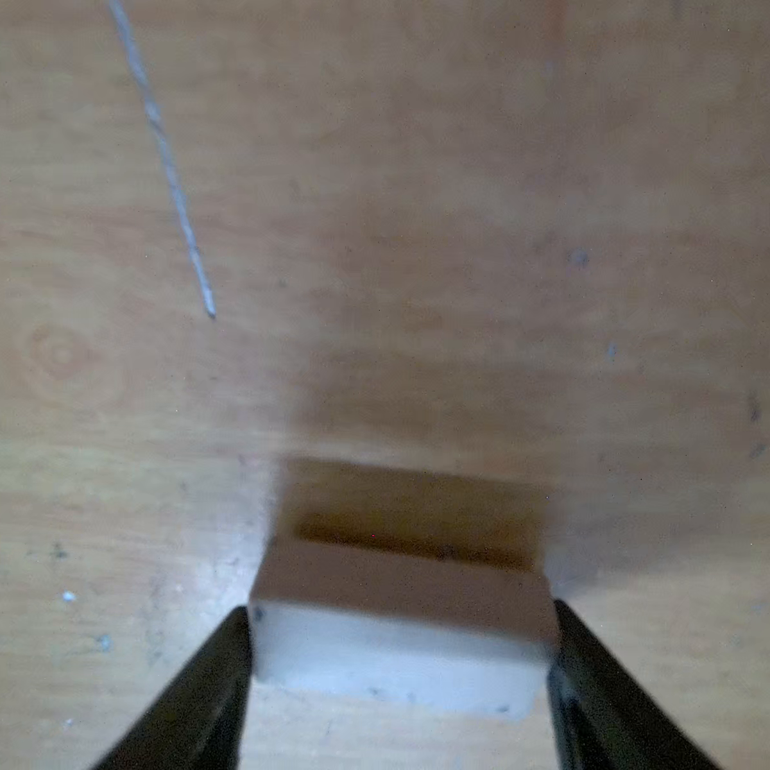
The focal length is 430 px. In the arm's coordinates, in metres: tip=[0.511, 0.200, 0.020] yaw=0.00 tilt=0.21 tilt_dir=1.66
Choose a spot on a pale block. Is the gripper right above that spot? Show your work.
Pale block: at (399, 641)
Where the gripper would land: (390, 627)
Offset right in the image: about 0.001 m
Offset up in the image: about 0.009 m (measured parallel to the ground, though from here the point appears below the landing spot)
Image right, in the arm's axes = (cos(yaw), sin(yaw)) = (cos(0.00), sin(0.00)) = (1.000, 0.000)
Image up, in the arm's axes = (-sin(yaw), cos(yaw)) = (0.000, 1.000)
Move = offset right * image right + offset up * image up = 0.001 * (1.000, 0.000) + 0.009 * (0.000, 1.000) = (0.001, 0.009) m
Goal = tip + move = (0.511, 0.200) + (0.001, 0.009) = (0.512, 0.209) m
Distance to move = sqrt(0.001^2 + 0.009^2) = 0.009 m
Lined up (within 0.02 m)? 0.009 < 0.02, so yes
